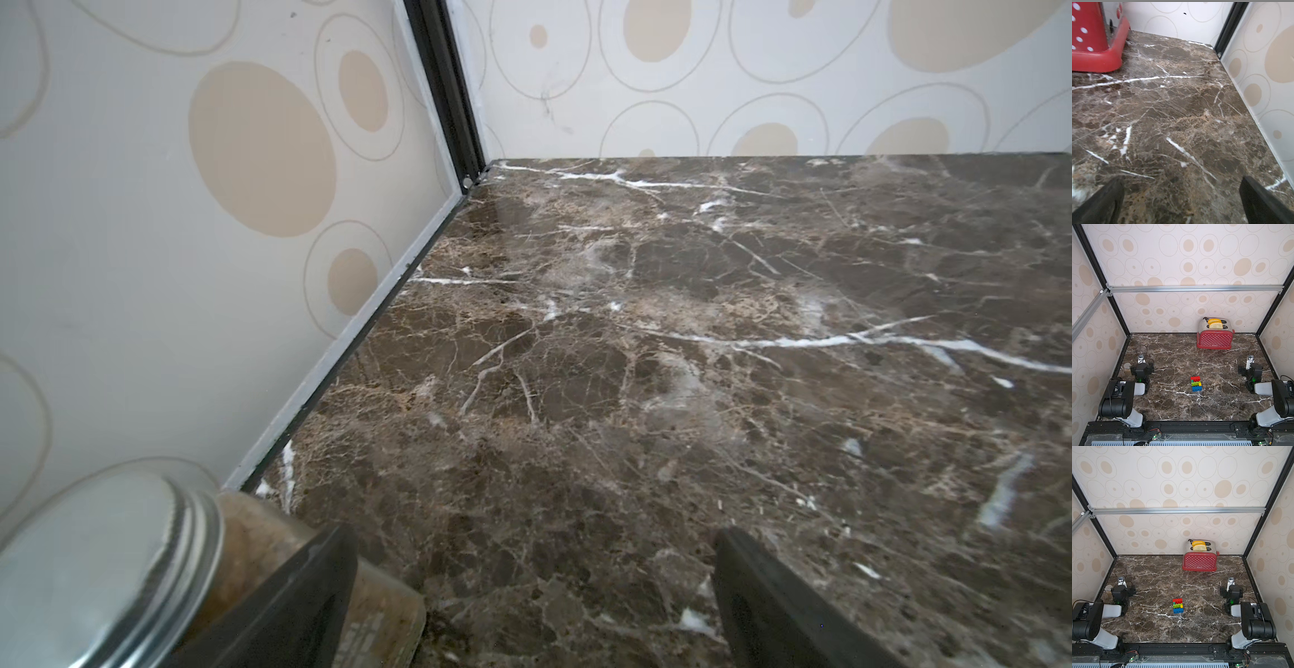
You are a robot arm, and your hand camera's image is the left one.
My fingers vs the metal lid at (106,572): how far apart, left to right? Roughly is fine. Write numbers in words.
Left: eighty millimetres.
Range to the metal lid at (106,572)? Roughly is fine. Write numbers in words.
Seventy millimetres.
